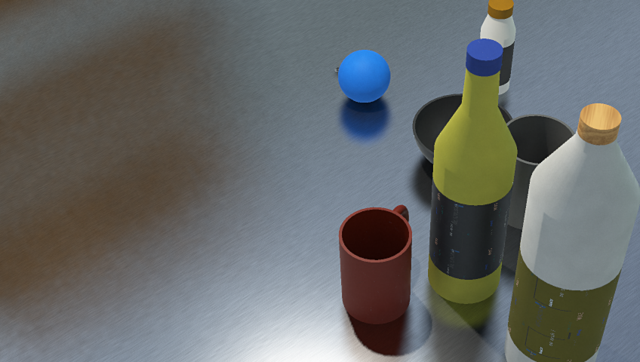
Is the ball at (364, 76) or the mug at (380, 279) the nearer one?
The mug.
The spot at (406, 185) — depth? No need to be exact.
110 cm.
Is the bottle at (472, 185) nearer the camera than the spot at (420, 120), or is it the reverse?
The bottle at (472, 185).
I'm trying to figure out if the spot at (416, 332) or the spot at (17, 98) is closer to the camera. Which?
The spot at (416, 332).
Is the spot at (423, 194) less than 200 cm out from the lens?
Yep.
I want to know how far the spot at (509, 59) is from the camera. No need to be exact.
117 cm.
